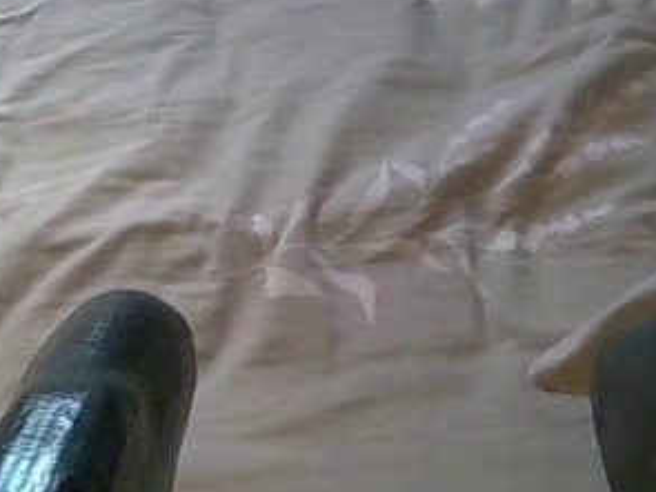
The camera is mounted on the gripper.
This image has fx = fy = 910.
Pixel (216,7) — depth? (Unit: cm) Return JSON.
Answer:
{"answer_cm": 62.5}
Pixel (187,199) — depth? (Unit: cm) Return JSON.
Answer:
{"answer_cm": 51.5}
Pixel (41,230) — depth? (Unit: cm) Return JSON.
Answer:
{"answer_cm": 51.8}
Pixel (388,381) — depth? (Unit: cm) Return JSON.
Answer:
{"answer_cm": 42.7}
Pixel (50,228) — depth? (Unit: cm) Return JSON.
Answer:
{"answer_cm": 51.9}
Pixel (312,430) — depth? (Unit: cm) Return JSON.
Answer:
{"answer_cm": 41.7}
